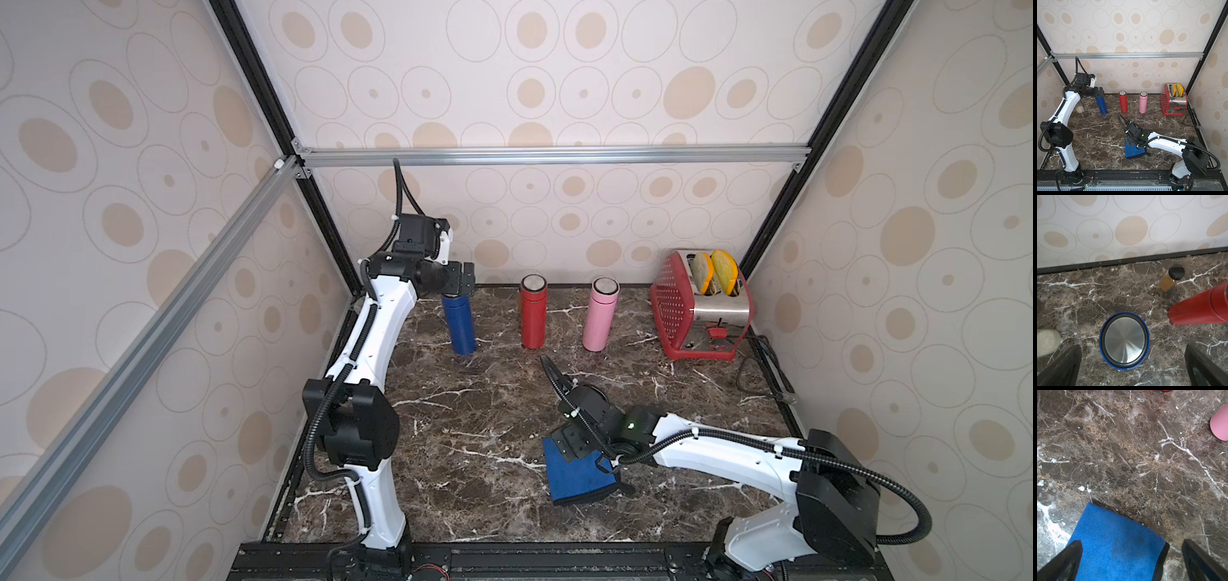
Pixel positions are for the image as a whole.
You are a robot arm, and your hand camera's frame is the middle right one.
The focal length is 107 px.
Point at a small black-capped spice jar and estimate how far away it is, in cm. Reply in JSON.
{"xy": [1170, 277], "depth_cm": 30.7}
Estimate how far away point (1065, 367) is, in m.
0.071
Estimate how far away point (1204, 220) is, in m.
0.351
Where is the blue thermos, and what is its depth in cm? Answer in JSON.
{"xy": [1124, 340], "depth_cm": 13.1}
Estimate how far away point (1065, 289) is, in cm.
36.5
